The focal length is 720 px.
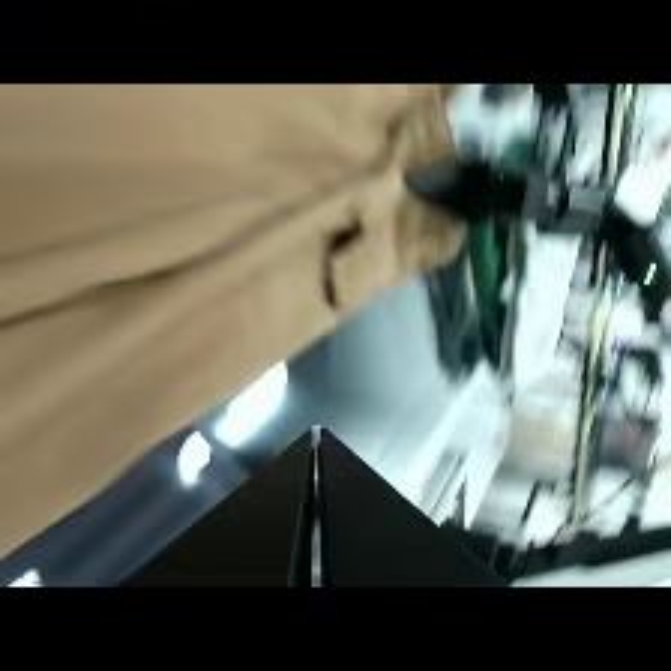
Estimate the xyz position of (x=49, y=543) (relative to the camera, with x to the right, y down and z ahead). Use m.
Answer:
(-0.112, 0.084, 0.307)

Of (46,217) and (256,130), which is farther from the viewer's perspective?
(256,130)

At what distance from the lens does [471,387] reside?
0.99 metres

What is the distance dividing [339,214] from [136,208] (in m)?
0.21

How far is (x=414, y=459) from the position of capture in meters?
0.79

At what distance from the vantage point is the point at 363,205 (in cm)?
53.6

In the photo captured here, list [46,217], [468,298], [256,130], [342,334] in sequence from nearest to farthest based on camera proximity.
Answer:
[46,217]
[256,130]
[342,334]
[468,298]

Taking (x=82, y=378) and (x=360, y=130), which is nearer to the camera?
(x=82, y=378)

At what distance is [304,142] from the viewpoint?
441 mm

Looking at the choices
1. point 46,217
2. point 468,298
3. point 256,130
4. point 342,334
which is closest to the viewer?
point 46,217

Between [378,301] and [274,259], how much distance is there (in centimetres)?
21.9

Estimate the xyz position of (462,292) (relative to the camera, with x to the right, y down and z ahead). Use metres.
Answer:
(0.181, -0.067, 0.869)

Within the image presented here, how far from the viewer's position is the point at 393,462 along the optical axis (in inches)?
29.00

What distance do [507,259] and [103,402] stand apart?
664 mm

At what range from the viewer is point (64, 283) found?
285 millimetres

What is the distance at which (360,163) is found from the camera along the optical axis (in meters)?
0.52

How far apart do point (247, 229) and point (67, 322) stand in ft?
0.45

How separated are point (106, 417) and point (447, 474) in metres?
0.67

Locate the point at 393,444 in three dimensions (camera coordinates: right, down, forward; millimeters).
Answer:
(82, 99, 730)

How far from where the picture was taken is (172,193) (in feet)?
1.10

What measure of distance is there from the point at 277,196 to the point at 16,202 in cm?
18.8

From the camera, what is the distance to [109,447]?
323mm
